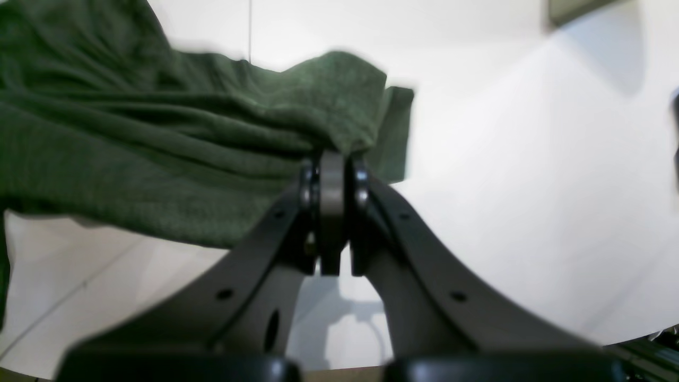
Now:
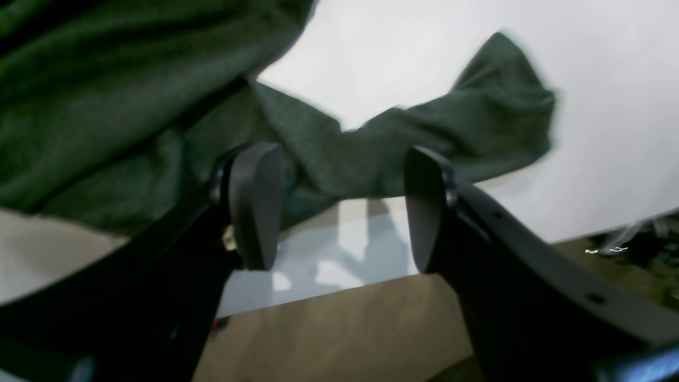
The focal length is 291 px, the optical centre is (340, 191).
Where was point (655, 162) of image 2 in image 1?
[556, 302]
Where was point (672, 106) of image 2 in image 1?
[567, 269]
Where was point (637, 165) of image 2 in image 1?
[543, 303]
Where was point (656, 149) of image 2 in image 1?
[557, 294]
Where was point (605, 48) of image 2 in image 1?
[520, 233]
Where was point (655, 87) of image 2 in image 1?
[554, 257]
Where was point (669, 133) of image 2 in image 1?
[565, 285]
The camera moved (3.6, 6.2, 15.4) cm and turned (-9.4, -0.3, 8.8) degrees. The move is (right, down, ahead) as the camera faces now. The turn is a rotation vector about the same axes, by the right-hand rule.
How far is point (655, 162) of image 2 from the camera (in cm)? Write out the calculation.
Same point in image 1: (556, 302)
Lens distortion: too large to triangulate
Depth by eye ≈ 24.1 cm
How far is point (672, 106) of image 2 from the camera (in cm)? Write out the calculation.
Same point in image 1: (567, 269)
Lens distortion: too large to triangulate
Depth by eye ≈ 23.2 cm
